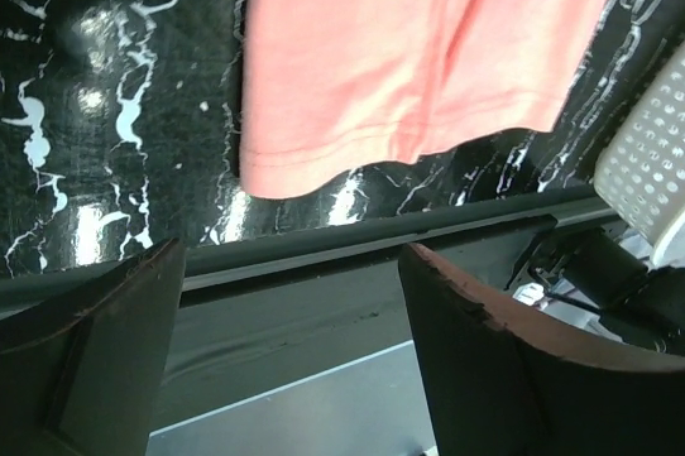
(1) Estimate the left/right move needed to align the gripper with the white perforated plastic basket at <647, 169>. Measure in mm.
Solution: right: 276 mm
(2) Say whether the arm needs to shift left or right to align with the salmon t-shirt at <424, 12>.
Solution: right
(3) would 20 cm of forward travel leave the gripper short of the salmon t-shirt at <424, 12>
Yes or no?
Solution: no
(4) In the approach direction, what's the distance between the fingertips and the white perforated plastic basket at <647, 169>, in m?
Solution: about 0.179 m
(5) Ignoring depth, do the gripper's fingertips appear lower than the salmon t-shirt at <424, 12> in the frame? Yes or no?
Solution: yes
